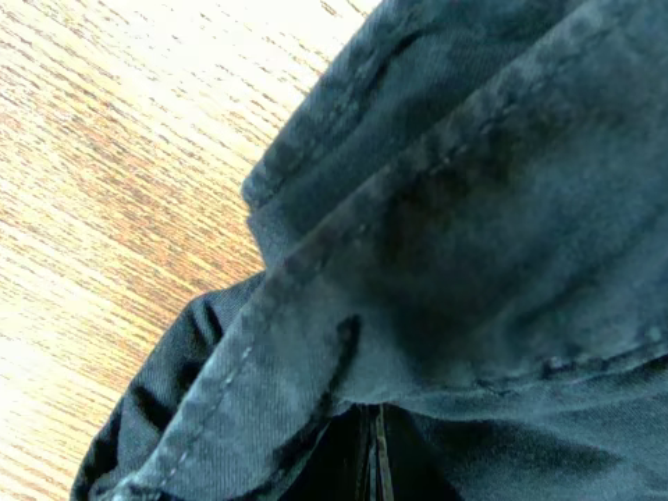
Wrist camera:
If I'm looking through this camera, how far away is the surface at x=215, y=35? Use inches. 3.0
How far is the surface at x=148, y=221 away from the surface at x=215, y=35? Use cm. 3.7
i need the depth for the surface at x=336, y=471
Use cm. 6.2
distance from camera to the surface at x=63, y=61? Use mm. 81
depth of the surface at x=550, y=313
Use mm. 86
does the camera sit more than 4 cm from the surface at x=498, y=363 Yep
